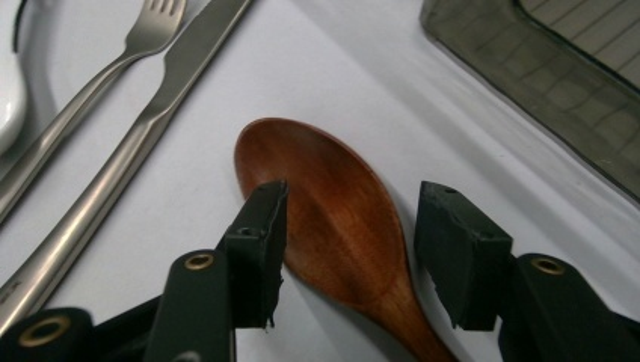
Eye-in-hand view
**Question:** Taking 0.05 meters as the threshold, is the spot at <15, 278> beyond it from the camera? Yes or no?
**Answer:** yes

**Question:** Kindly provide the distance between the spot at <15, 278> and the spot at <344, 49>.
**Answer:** 0.148 meters

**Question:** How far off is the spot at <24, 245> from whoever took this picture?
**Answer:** 0.118 meters

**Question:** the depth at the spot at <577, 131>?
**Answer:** 0.108 meters

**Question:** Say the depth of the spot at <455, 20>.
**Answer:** 0.123 meters

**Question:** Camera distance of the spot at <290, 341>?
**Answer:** 0.099 meters

